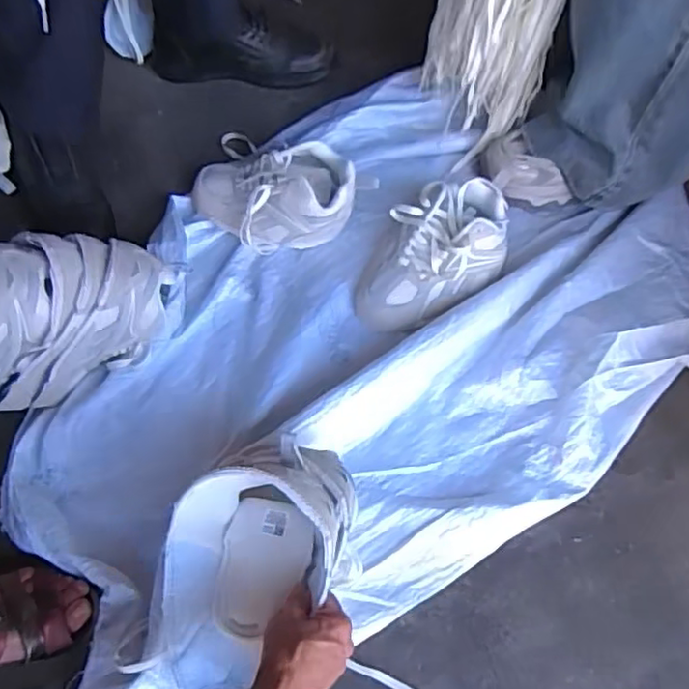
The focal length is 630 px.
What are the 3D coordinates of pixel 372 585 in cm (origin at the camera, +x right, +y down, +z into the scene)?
(3.0, 26.5, 67.1)

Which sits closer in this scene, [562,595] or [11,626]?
[11,626]

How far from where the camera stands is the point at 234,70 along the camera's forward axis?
1108 mm

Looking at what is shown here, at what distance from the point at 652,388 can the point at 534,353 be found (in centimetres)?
15.1

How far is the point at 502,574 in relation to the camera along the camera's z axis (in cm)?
69.4

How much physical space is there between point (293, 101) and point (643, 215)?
58.7cm

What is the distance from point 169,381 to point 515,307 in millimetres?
446

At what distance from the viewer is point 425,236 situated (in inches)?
33.21

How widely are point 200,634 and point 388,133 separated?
79.8 cm

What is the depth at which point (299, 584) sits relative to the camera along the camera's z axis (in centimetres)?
55.0

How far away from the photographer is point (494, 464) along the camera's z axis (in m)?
0.756

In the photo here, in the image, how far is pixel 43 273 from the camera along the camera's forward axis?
0.683 metres

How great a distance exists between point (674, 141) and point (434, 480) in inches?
19.74

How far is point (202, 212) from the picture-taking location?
92.6 centimetres

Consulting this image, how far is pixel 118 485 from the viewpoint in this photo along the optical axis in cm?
70.2

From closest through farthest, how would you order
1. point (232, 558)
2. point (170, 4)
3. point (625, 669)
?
point (232, 558) < point (625, 669) < point (170, 4)

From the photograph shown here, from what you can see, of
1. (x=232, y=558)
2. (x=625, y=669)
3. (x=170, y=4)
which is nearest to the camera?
(x=232, y=558)

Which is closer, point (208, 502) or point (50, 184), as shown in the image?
point (208, 502)

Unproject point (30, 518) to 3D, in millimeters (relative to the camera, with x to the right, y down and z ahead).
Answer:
(-333, 184, 638)

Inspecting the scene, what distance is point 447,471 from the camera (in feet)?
2.443

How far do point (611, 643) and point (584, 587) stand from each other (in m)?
0.062

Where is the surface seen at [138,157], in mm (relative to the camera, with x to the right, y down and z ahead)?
(-318, -280, 1003)
